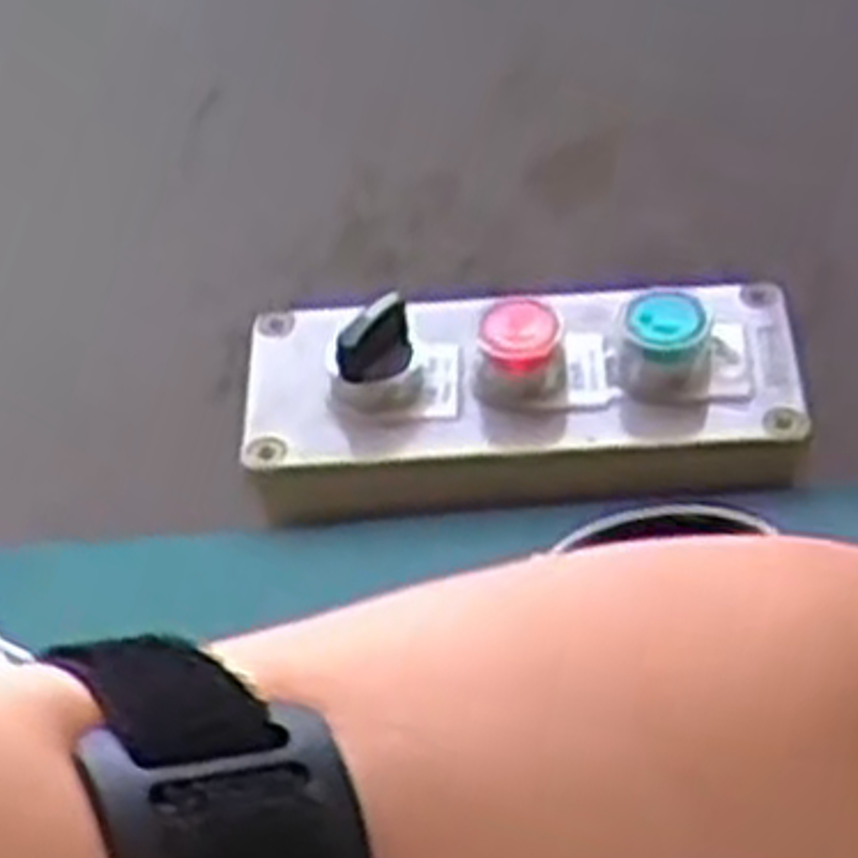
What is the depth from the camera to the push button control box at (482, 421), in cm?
53.5
